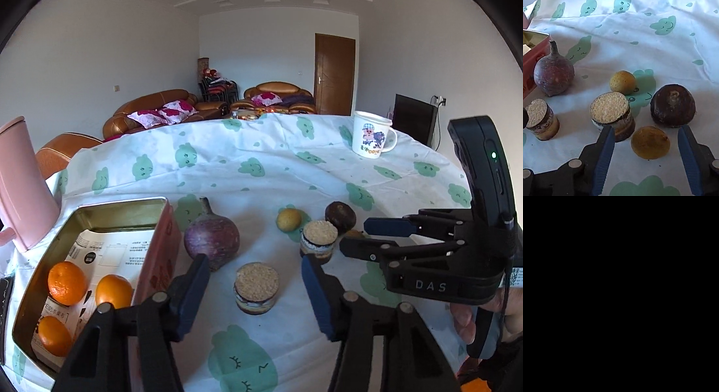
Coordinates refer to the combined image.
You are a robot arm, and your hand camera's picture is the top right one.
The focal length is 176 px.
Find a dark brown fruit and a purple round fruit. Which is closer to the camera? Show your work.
Dark brown fruit: pixel (673, 105), depth ≈ 14.3 cm
Purple round fruit: pixel (553, 74), depth ≈ 17.2 cm
Compare the depths: 14.3 < 17.2
Answer: dark brown fruit
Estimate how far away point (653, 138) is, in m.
0.122
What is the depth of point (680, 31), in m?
0.269
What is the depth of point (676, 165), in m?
0.126
